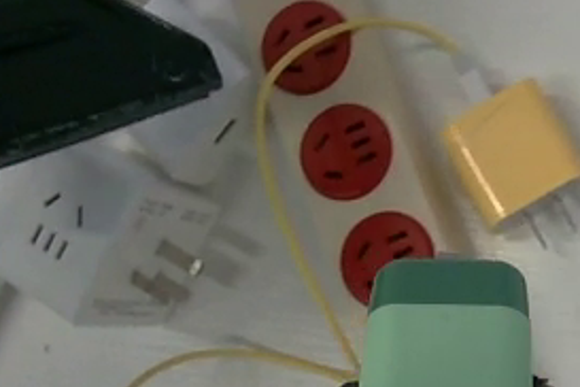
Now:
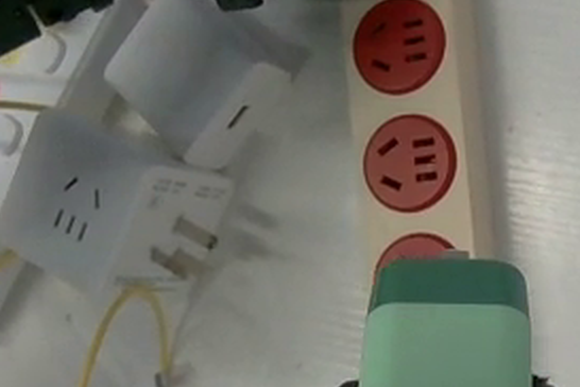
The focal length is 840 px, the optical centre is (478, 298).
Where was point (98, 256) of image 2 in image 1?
[84, 271]
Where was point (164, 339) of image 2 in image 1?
[149, 363]
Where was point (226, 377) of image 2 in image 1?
out of view
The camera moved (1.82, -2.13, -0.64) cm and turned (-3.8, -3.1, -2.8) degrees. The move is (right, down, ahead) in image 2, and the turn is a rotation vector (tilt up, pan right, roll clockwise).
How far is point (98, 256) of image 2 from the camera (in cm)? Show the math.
Match in image 1: (84, 271)
Lens distortion: small
Corrected for the turn = (84, 271) rotated by (3.8, 3.1, 2.8) degrees = (139, 199)
Shift in y = 199 - 256 = -57 px
Pixels from centre = 199 - 298 = -99 px
Depth = (focal length * move down - pixels from centre * move ahead) / shift = (840 * (-2.13) - (-99) * (-0.64)) / (-57) = (-1789.2 - 63.36) / (-57) = -1852.56 / (-57) = 32.5 cm
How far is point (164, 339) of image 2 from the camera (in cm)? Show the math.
Match in image 1: (149, 363)
Lens distortion: small
Corrected for the turn = (149, 363) rotated by (3.8, 3.1, 2.8) degrees = (200, 292)
Shift in y = 292 - 339 = -47 px
Pixels from centre = 292 - 298 = -6 px
Depth = (focal length * move down - pixels from centre * move ahead) / shift = (840 * (-2.13) - (-6) * (-0.64)) / (-47) = (-1789.2 - 3.84) / (-47) = -1793.04 / (-47) = 38.1 cm
